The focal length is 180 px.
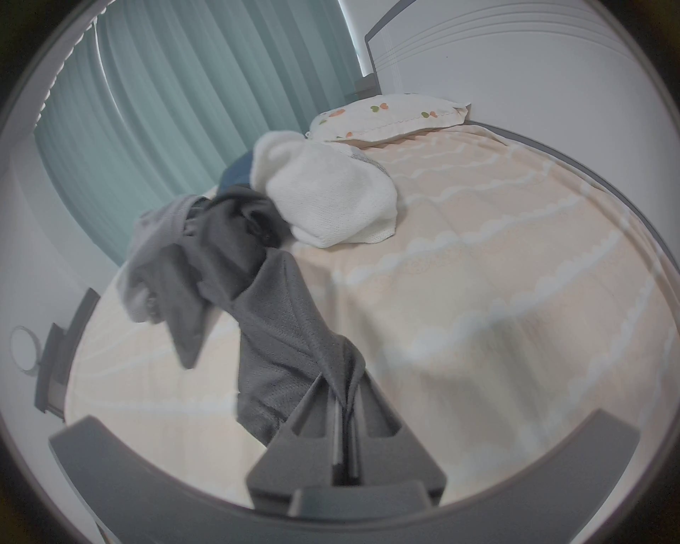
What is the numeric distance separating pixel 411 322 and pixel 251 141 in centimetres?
148.0

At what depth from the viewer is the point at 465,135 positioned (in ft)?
0.976

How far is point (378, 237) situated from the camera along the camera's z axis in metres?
0.173

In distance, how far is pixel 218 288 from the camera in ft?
0.450

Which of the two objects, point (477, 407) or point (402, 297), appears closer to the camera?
point (477, 407)

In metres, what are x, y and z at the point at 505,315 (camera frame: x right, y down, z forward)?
(0.110, 0.029, 0.094)

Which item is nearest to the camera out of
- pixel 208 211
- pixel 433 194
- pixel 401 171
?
pixel 208 211

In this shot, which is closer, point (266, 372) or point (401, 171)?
point (266, 372)

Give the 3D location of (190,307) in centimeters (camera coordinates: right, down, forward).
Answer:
(-15.9, 3.8, 16.1)

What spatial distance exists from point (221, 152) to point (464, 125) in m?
1.454

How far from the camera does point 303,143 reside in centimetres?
15.0

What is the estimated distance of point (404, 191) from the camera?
21.5 cm

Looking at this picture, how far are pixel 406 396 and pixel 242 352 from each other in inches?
4.70

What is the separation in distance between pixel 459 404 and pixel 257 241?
0.653 feet

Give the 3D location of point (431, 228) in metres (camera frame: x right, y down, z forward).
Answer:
(0.089, -0.042, 0.164)

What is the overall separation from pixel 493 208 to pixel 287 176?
21.6cm

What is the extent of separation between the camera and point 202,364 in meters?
0.143

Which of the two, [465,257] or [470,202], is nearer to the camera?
[465,257]

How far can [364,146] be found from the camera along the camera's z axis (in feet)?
1.259

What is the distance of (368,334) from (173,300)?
0.211 meters

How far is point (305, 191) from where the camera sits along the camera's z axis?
153 millimetres

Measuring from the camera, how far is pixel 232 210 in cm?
15.7

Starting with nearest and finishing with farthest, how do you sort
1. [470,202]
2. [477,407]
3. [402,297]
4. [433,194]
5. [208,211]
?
[477,407] < [402,297] < [208,211] < [470,202] < [433,194]
